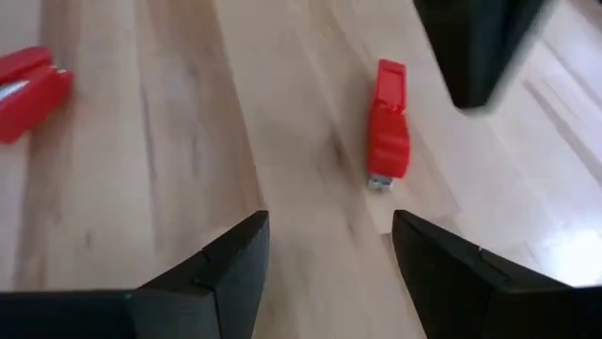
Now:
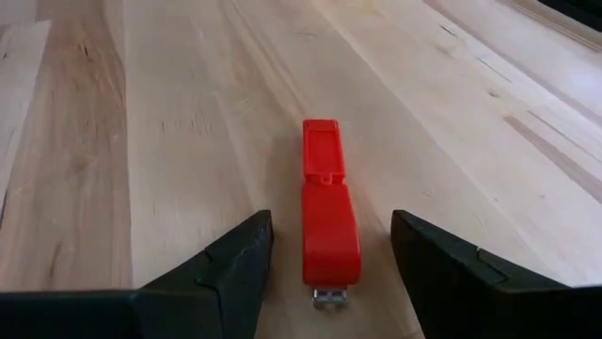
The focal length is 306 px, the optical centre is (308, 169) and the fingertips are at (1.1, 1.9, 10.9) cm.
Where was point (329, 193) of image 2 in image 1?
[392, 118]
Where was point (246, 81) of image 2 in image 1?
[322, 27]
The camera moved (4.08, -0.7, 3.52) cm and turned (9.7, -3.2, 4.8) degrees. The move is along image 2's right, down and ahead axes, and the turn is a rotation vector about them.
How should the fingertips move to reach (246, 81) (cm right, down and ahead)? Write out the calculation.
Match in image 1: (322, 27)
Lens distortion: small
Corrected for the turn = (322, 27) rotated by (-9.7, 3.2, -4.8) degrees = (329, 84)
Parallax in x = 329 - 246 = 83 px
Pixels from centre = 329 - 308 = 21 px
Depth = (focal length * move right - pixels from centre * move ahead) / parallax = (306 * 4.08 - 21 * 3.52) / 83 = (1248.48 - 73.92) / 83 = 1174.56 / 83 = 14.2 cm
Right of the camera = (x - centre x) * depth / focal length = (246 - 308) * 14.2 / 306 = -2.9 cm
Down from the camera = (y - centre y) * depth / focal length = (81 - 169) * 14.2 / 306 = -4.1 cm
Offset = (right, down, depth) - fingertips = (-2.9, -4.1, 14.2) - (1.1, 1.9, 10.9) = (-4.0, -6.0, 3.3) cm
Would the fingertips close on that exact spot? no
